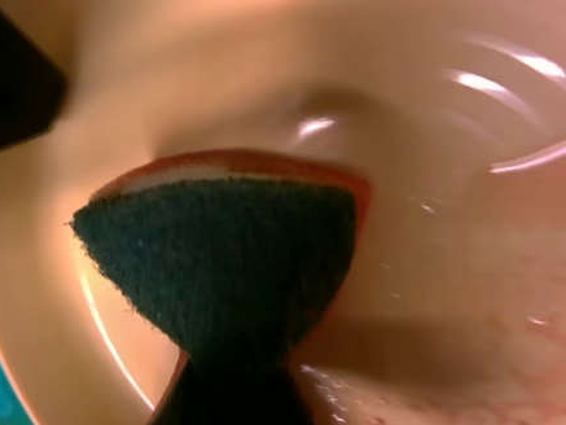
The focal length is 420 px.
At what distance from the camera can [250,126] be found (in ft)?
0.291

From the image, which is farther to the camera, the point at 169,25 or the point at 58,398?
the point at 58,398

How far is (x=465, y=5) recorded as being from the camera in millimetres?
77

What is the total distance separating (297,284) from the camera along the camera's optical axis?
0.070 metres

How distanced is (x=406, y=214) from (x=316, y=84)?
0.103 ft

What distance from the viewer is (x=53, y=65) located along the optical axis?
0.087m

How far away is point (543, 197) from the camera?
83mm

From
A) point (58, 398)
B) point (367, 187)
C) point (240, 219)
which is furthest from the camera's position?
point (58, 398)

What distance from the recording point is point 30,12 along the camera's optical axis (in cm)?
8.4

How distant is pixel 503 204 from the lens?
8.5 centimetres

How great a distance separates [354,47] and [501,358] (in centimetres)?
6.8

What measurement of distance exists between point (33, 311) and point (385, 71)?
10.3 cm

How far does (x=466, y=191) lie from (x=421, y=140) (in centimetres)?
1.3

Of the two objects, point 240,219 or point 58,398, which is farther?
point 58,398

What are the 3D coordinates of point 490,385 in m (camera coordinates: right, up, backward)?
(0.042, -0.036, -0.092)

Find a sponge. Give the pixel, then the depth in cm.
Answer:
(223, 264), 6.7 cm

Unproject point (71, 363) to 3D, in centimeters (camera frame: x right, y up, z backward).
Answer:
(-5.7, -4.1, -10.7)

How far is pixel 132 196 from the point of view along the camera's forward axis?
0.231 ft
